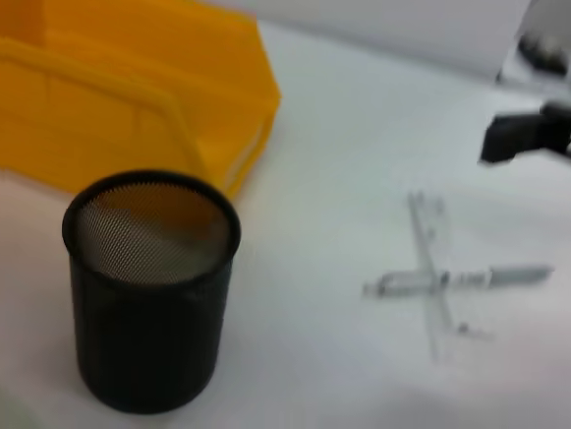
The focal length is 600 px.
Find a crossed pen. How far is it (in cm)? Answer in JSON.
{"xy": [474, 277], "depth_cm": 42.4}
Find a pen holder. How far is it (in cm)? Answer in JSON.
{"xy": [150, 341], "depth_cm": 28.0}
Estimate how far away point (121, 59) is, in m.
0.499
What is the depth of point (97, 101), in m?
0.374
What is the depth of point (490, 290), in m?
0.427
